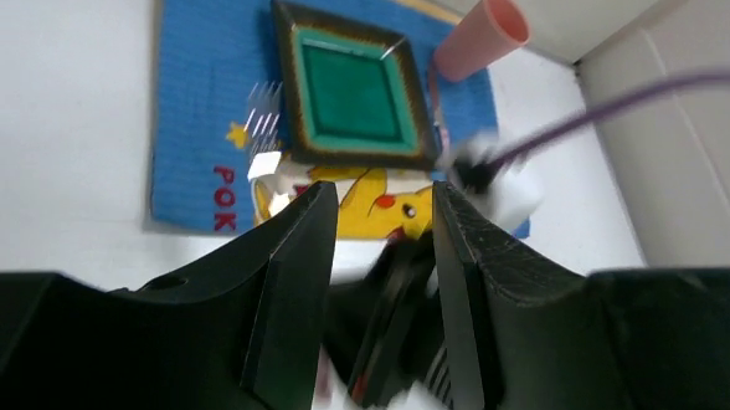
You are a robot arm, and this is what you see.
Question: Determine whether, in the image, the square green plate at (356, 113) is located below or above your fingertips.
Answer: above

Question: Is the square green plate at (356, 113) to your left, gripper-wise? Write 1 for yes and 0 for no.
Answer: 1

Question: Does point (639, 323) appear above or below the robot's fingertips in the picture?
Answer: below

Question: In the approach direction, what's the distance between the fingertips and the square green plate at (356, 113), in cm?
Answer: approx. 29.9 centimeters

